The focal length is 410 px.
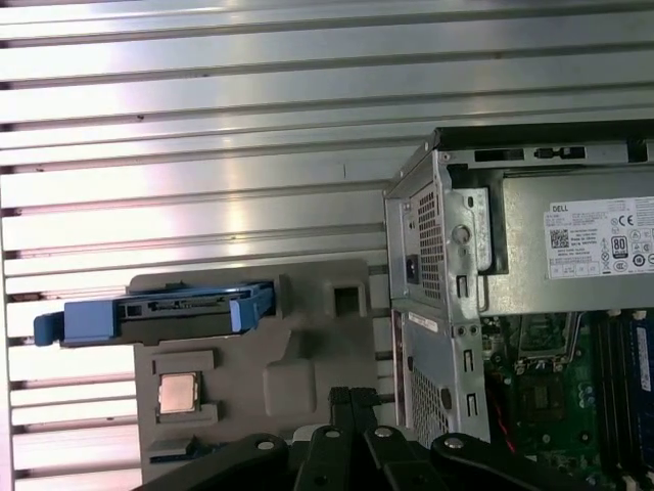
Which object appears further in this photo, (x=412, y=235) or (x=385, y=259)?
(x=385, y=259)

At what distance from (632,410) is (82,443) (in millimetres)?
495

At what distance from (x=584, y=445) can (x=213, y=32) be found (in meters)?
0.514

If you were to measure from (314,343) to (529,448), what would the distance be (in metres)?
0.214

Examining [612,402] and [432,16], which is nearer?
[612,402]

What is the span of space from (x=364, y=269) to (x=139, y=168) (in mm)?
232

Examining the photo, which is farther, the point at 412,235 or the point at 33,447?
the point at 33,447

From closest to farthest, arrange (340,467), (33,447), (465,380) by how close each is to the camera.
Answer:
(340,467), (465,380), (33,447)

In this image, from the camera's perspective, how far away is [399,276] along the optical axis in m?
0.365

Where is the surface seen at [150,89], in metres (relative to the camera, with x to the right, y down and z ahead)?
(-0.166, -0.153, 0.384)

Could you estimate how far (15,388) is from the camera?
1.220ft

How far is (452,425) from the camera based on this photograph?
21.2 centimetres

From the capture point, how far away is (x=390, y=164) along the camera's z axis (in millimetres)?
385

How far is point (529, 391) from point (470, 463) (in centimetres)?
30.6

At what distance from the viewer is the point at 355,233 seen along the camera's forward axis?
0.381 metres

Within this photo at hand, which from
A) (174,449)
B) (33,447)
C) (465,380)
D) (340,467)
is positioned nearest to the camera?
(340,467)

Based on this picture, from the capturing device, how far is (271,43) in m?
0.388

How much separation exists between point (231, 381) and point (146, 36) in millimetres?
336

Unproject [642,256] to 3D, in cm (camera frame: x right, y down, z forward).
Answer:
(17.7, 0.3, 22.4)

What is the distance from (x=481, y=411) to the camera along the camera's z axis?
20.4 cm

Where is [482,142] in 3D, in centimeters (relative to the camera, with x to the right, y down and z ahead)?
(8.3, -5.7, 21.3)

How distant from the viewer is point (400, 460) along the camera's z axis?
9.8cm

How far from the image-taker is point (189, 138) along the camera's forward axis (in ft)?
1.258
